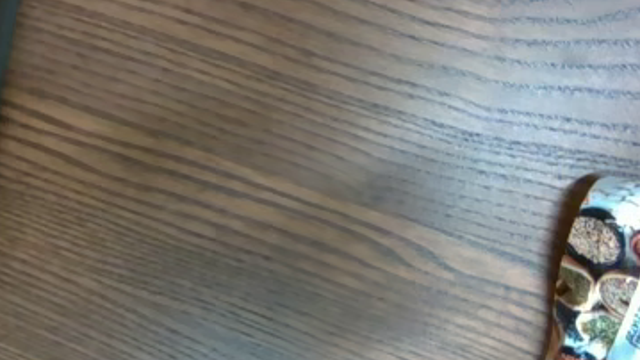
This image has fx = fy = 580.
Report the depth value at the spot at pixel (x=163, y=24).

Its depth is about 9.1in.

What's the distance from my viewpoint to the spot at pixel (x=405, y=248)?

The camera is 9.4in from the spot at pixel (x=405, y=248).

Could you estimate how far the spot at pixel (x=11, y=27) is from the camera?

Depth: 9.1in.

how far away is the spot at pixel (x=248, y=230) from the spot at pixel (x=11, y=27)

5.0in or so.

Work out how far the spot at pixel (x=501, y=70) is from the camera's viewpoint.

9.0in from the camera.

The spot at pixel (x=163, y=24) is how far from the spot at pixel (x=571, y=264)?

Approximately 7.3in.

